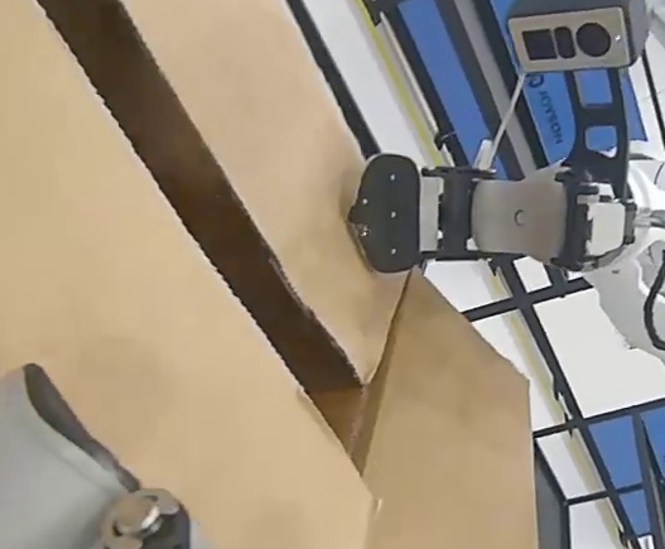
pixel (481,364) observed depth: 357 mm.
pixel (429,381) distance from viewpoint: 303 mm.
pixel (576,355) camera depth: 3467 mm.
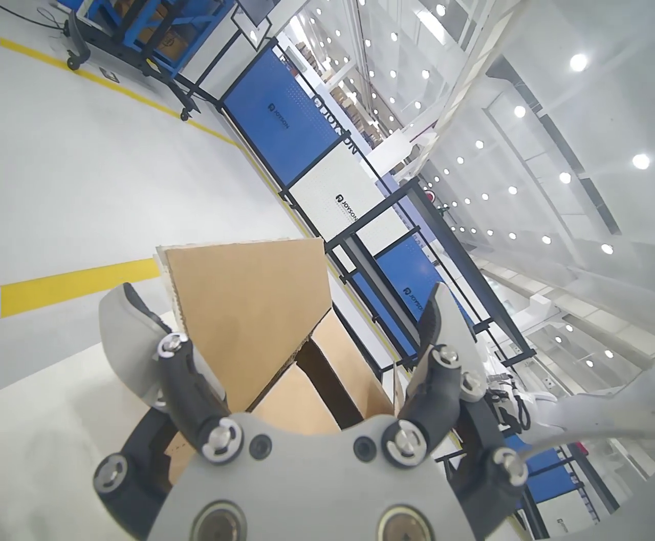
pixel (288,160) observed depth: 3150 mm.
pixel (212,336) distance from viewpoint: 145 mm.
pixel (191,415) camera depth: 63 mm.
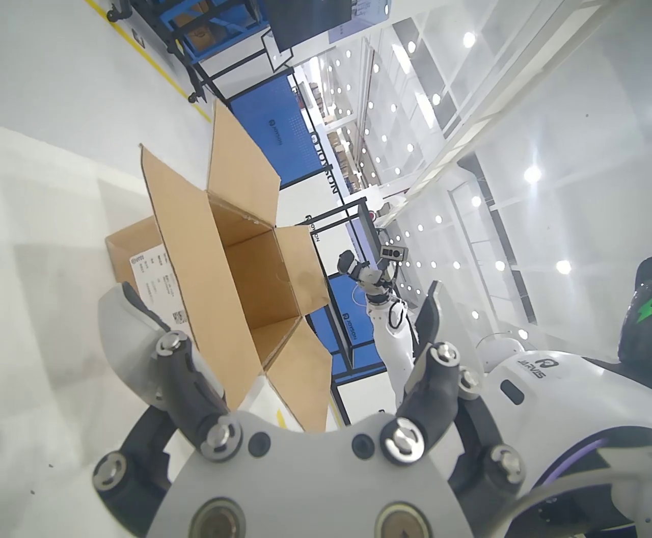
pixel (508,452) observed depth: 62 mm.
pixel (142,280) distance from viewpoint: 312 mm.
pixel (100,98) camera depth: 1194 mm.
